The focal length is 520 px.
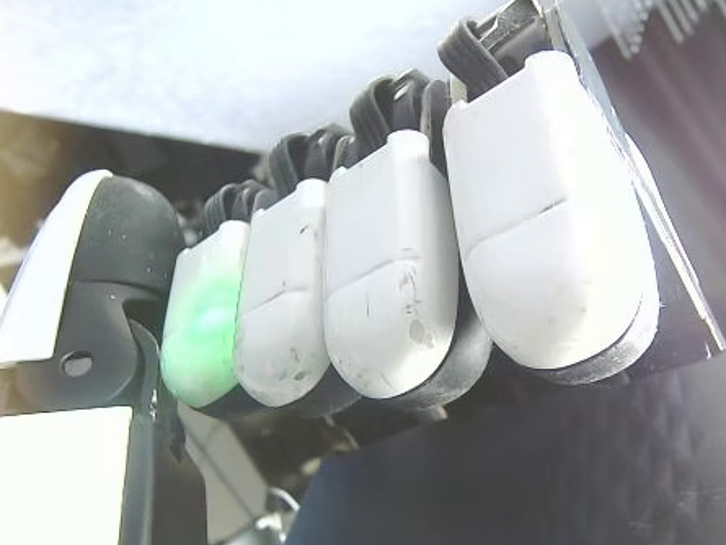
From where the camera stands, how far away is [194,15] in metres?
0.286

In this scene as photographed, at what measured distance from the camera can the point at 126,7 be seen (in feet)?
0.858

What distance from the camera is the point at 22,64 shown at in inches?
10.62

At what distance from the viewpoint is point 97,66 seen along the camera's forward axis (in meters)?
0.293

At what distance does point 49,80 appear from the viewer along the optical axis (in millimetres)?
290

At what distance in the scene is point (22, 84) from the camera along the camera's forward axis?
28.2 centimetres
